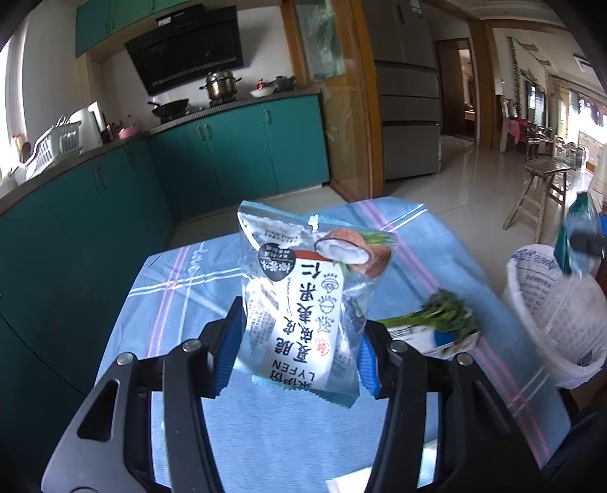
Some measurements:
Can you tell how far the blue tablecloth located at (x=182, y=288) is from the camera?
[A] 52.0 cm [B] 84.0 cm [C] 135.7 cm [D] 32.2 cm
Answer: D
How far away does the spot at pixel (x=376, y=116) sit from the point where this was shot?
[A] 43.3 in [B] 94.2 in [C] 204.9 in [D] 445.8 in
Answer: A
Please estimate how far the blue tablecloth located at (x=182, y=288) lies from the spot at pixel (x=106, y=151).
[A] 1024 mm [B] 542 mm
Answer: A
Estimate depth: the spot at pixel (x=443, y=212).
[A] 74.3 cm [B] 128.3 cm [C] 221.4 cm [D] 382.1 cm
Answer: B
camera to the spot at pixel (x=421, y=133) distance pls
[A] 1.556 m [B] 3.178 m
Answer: A
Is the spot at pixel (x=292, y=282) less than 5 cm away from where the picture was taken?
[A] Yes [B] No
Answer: B
